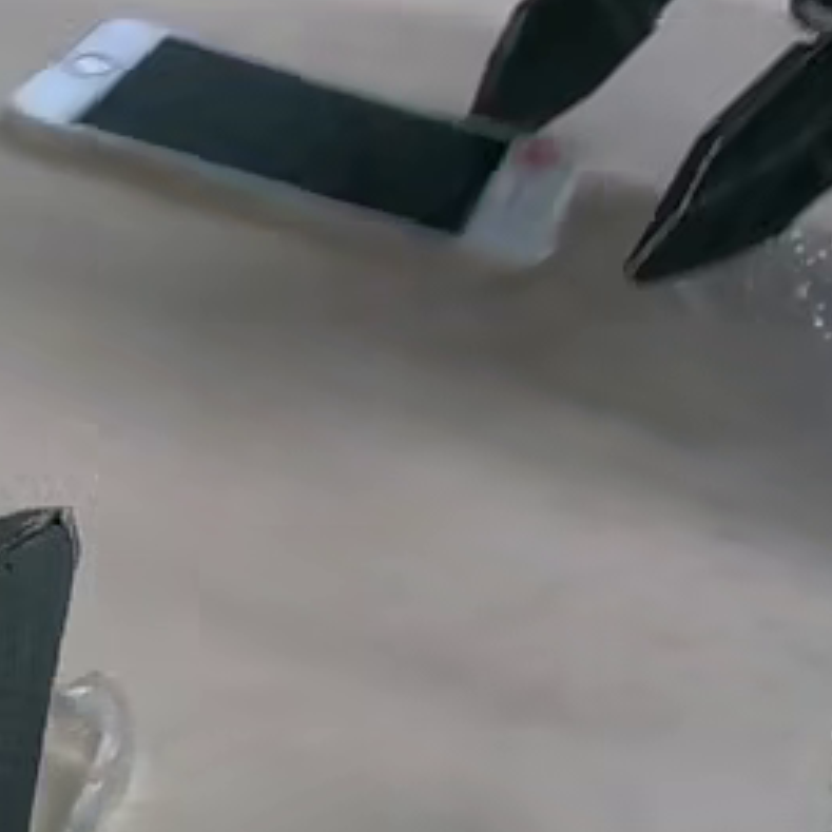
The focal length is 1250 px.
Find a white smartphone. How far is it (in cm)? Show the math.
Pixel: (200, 109)
Edges: (49, 67), (564, 208)
Size in the image = sqrt((564 - 49)^2 + (208 - 67)^2) = 534 px
True size ≈ 12.1 cm
Depth = focal length * true size / size in the image = 1250 * 12.1 / 534 = 28.3 cm
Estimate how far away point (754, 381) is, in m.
0.241
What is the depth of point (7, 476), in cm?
19.2
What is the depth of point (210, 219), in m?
0.253
